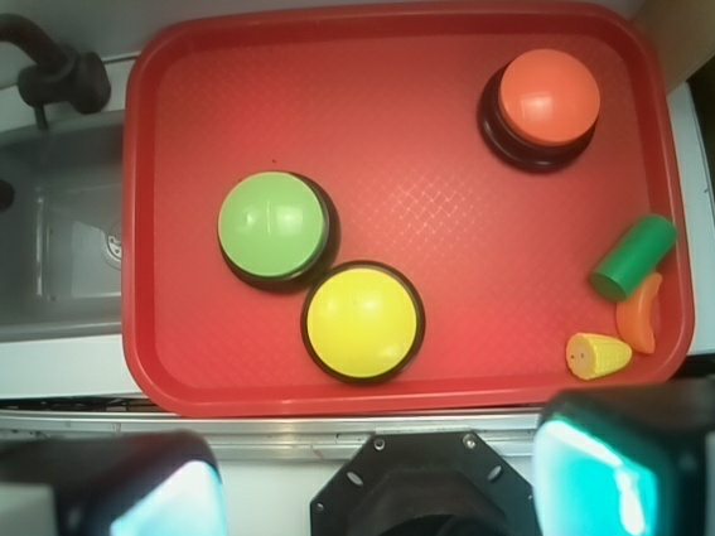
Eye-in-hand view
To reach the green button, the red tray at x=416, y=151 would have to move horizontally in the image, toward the left.
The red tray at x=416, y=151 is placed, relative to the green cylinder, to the left in this shot.
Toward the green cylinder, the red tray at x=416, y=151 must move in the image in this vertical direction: down.
